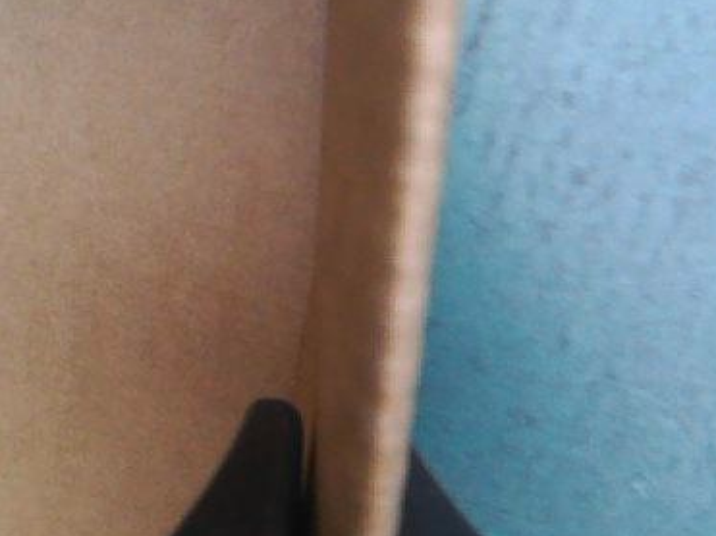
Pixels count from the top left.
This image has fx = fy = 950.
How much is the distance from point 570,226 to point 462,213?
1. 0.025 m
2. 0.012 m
1.

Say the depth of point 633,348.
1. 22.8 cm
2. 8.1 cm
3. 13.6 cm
1.

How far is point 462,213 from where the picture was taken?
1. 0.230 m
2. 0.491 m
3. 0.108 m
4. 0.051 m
1.

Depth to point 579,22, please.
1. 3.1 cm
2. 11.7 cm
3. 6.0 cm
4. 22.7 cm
4.

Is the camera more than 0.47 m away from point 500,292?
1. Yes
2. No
2.

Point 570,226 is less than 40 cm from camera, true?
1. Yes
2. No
1.

